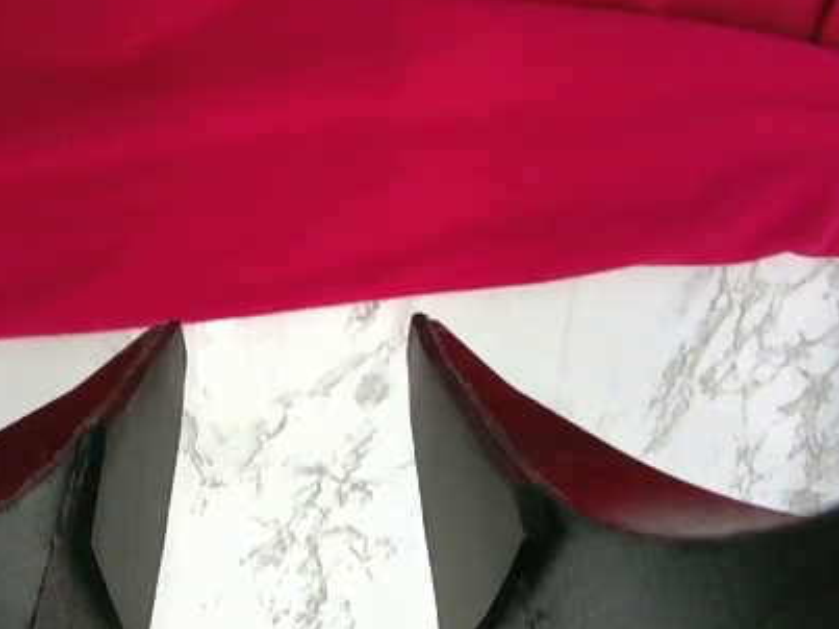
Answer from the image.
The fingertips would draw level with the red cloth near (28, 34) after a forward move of 0.080m.
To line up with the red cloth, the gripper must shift left.
